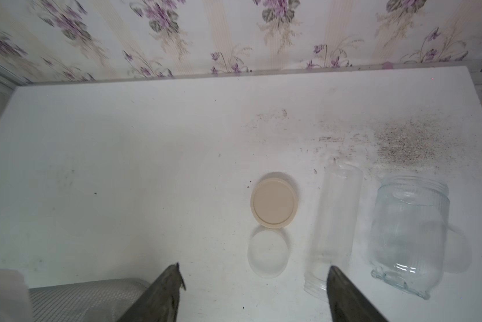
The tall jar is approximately 6.2 cm in width.
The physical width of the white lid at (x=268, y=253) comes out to 6.7 cm.
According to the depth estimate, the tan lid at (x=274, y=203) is 33.7 cm from the camera.
